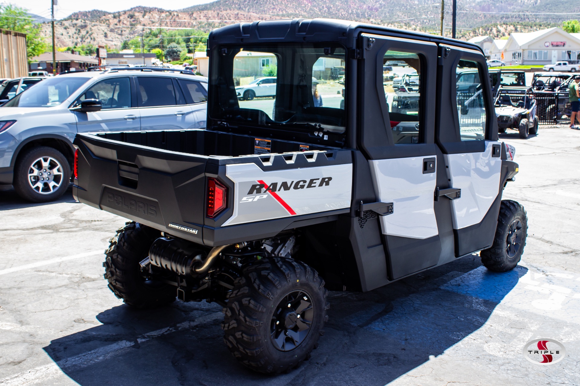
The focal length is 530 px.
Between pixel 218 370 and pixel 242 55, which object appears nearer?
pixel 218 370

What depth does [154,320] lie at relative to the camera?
169 inches

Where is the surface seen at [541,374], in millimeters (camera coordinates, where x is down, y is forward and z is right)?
(1221, 3562, 1689)

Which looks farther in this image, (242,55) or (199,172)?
(242,55)

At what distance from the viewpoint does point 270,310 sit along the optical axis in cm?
325

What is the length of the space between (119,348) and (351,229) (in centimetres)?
185

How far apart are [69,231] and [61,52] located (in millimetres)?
62744

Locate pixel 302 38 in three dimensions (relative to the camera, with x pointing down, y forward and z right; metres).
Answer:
(-1.13, 3.88, 0.09)

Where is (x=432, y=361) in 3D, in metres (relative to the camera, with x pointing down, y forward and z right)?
(1.17, 3.70, 0.99)

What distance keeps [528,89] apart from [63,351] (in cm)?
1986

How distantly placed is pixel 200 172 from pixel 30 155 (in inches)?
240

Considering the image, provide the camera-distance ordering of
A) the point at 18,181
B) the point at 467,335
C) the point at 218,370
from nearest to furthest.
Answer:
1. the point at 218,370
2. the point at 467,335
3. the point at 18,181

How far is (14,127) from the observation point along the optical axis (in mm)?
7797

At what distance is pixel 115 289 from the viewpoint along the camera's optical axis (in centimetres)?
425

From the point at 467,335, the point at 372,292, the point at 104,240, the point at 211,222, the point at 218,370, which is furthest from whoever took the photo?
the point at 104,240

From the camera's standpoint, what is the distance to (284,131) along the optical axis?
4.22 meters

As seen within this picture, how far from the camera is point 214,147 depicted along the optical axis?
15.5 ft

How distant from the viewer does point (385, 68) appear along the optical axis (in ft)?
12.6

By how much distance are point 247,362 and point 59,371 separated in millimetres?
1238

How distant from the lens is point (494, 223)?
16.6 feet

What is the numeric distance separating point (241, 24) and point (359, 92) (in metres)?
1.28

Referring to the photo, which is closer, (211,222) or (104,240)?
(211,222)

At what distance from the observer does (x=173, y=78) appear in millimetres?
9422
